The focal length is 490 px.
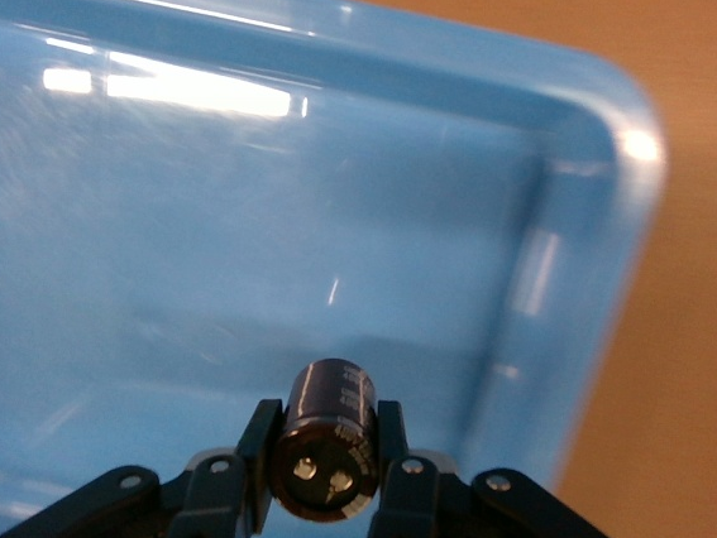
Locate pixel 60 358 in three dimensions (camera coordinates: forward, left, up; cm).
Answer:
(21.0, 12.8, -3.8)

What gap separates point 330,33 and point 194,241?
0.313 ft

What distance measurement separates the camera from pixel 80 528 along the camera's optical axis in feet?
0.31

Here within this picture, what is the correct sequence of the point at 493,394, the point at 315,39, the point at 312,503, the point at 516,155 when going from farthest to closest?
the point at 493,394 → the point at 516,155 → the point at 315,39 → the point at 312,503

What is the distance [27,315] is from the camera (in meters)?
0.21

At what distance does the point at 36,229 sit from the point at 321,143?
0.12 meters

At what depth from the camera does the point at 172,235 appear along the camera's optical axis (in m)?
0.20

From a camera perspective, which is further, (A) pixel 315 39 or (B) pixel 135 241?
(B) pixel 135 241

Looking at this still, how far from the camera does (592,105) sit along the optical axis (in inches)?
5.87

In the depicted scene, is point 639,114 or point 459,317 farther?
point 459,317

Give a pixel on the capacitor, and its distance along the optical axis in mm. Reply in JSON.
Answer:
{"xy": [328, 436], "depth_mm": 126}

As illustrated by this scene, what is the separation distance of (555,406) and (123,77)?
0.662ft

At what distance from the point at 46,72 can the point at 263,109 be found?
0.270ft

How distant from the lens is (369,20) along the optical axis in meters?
0.15

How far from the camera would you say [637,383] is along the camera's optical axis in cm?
20.4

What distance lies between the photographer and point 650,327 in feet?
0.65

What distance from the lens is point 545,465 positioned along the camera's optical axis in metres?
0.19

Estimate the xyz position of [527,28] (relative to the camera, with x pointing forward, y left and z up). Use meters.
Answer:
(0.171, -0.060, 0.085)
